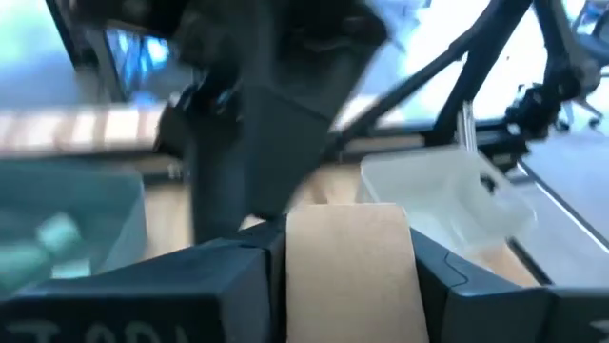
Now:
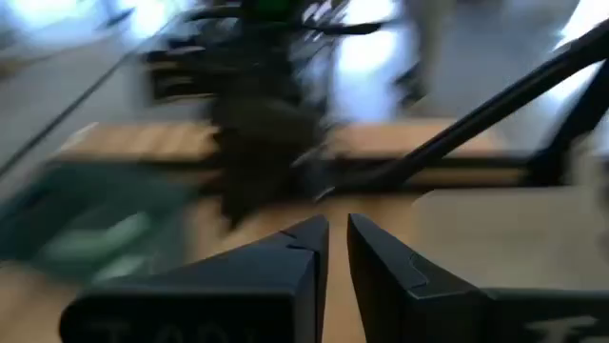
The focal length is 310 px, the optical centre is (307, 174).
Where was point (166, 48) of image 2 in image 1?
moved
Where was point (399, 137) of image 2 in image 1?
hidden
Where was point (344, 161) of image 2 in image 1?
hidden
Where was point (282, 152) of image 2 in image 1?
moved
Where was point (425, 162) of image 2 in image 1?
[360, 132]
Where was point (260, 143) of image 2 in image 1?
moved
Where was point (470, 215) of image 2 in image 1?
[400, 173]
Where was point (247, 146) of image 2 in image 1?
moved
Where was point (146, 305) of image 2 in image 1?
on the gripper
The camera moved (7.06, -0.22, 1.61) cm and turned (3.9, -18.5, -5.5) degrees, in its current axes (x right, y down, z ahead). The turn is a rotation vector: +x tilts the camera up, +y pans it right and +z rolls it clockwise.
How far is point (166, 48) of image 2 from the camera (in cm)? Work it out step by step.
In image 1: it moved, so can't triangulate
Estimated depth ≈ 19.9 cm
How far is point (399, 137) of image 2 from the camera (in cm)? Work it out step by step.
In image 1: hidden, so can't triangulate
Estimated depth ≈ 54.0 cm
